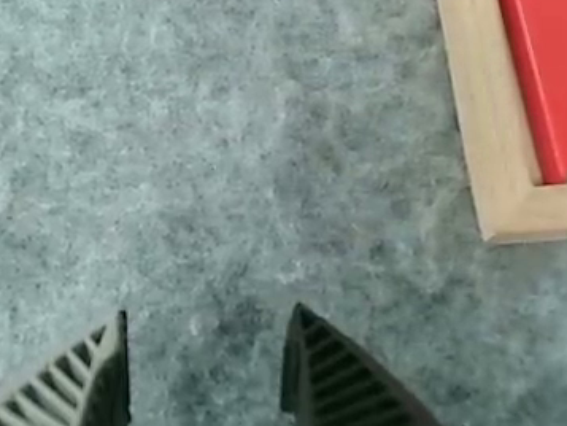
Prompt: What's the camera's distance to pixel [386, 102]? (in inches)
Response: approx. 7.3 in

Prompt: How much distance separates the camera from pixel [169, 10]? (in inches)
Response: approx. 7.3 in

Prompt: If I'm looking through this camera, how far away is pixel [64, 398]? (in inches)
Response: approx. 4.1 in

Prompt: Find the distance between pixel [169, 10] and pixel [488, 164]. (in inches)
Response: approx. 3.4 in

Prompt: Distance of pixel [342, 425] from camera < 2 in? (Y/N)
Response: N

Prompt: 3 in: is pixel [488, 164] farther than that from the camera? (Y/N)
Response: Y

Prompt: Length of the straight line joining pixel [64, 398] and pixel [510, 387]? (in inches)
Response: approx. 4.4 in

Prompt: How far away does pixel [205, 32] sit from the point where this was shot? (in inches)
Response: approx. 7.3 in

